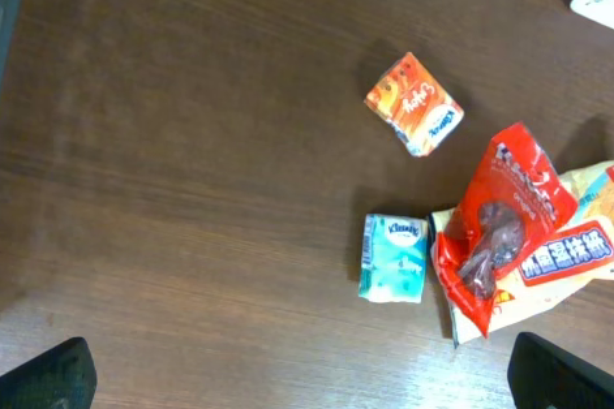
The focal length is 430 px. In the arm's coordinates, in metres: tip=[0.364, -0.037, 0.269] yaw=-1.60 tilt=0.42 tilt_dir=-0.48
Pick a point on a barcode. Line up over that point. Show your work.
Barcode: pixel (369, 220)
Going straight down, the gripper lands at: (242, 222)
Offset right in the picture: about 0.110 m
Offset up in the picture: about 0.002 m
Picture right, in the arm's axes = (cos(yaw), sin(yaw)) = (cos(-1.60), sin(-1.60)) = (-0.029, -1.000)
Picture up, in the arm's axes = (-sin(yaw), cos(yaw)) = (1.000, -0.029)
Move = offset right * picture right + offset up * picture up = 0.110 * (-0.029, -1.000) + 0.002 * (1.000, -0.029) = (-0.001, -0.110) m
Goal = tip + move = (0.364, -0.037) + (-0.001, -0.110) = (0.363, -0.147) m
Length of the move = sqrt((-0.001)^2 + (-0.110)^2) = 0.110 m
Already lined up (within 0.02 m)? 0.110 >= 0.02, so no
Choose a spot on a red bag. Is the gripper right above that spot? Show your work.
Red bag: pixel (516, 206)
Going straight down, the gripper lands at: (242, 222)
Offset right in the picture: about 0.223 m
Offset up in the picture: about 0.018 m
Picture right, in the arm's axes = (cos(yaw), sin(yaw)) = (cos(-1.60), sin(-1.60)) = (-0.029, -1.000)
Picture up, in the arm's axes = (-sin(yaw), cos(yaw)) = (1.000, -0.029)
Move = offset right * picture right + offset up * picture up = 0.223 * (-0.029, -1.000) + 0.018 * (1.000, -0.029) = (0.012, -0.224) m
Goal = tip + move = (0.364, -0.037) + (0.012, -0.224) = (0.376, -0.261) m
Length of the move = sqrt(0.012^2 + (-0.224)^2) = 0.224 m
Lined up (within 0.02 m)? 0.224 >= 0.02, so no
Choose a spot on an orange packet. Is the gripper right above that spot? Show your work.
Orange packet: pixel (409, 99)
Going straight down, the gripper lands at: (242, 222)
Offset right in the picture: about 0.138 m
Offset up in the picture: about 0.106 m
Picture right, in the arm's axes = (cos(yaw), sin(yaw)) = (cos(-1.60), sin(-1.60)) = (-0.029, -1.000)
Picture up, in the arm's axes = (-sin(yaw), cos(yaw)) = (1.000, -0.029)
Move = offset right * picture right + offset up * picture up = 0.138 * (-0.029, -1.000) + 0.106 * (1.000, -0.029) = (0.102, -0.141) m
Goal = tip + move = (0.364, -0.037) + (0.102, -0.141) = (0.466, -0.178) m
Length of the move = sqrt(0.102^2 + (-0.141)^2) = 0.174 m
Lined up (within 0.02 m)? 0.174 >= 0.02, so no
